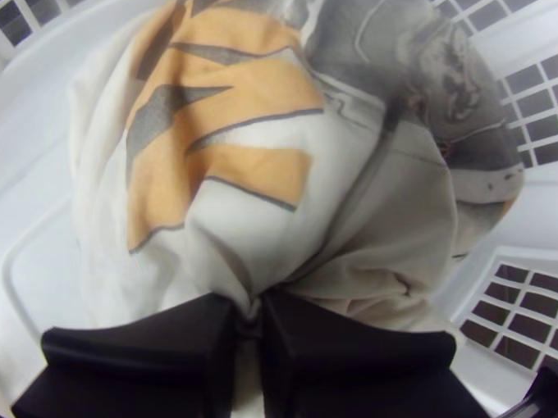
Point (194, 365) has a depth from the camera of 0.035 m.
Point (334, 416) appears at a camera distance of 0.034 m.
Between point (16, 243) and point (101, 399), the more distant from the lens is point (16, 243).
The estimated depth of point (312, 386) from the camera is 0.039 m.
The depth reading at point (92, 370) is 0.034 m.
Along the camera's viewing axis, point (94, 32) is 0.113 m out.
